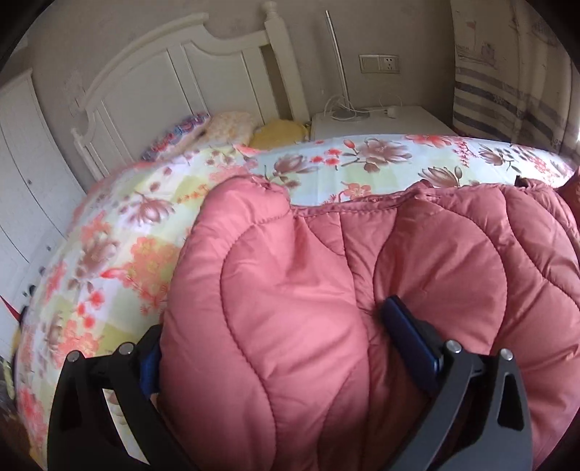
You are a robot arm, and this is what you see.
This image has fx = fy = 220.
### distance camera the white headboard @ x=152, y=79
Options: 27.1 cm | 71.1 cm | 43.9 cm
71.1 cm

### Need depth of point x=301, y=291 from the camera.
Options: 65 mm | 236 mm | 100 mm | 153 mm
100 mm

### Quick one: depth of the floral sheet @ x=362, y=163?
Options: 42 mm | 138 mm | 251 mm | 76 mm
251 mm

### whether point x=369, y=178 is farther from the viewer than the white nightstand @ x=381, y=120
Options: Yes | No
No

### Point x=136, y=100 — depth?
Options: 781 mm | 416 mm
781 mm

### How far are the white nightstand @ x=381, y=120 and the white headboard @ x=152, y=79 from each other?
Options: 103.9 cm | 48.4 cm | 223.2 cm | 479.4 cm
103.9 cm

